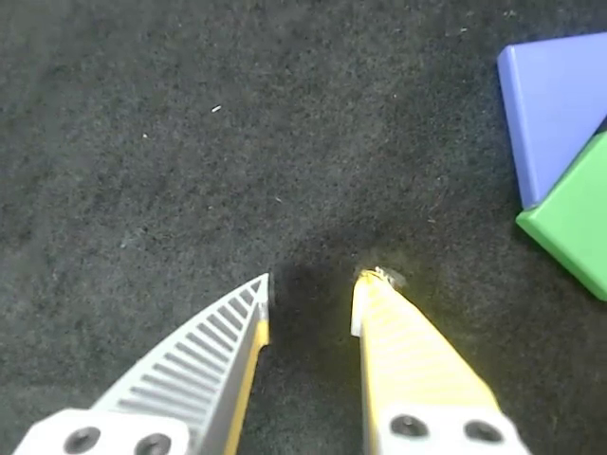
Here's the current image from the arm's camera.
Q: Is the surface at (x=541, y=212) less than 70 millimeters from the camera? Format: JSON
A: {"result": false}
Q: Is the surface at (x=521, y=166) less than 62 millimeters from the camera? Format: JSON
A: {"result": false}
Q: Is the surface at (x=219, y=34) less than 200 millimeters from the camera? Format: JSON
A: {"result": true}
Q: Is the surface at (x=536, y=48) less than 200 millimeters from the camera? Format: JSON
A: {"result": true}
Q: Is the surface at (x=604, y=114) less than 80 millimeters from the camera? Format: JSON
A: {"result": false}
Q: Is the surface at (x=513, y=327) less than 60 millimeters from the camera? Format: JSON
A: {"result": false}
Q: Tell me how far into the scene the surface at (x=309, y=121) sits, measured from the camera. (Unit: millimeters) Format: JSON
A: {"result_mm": 133}
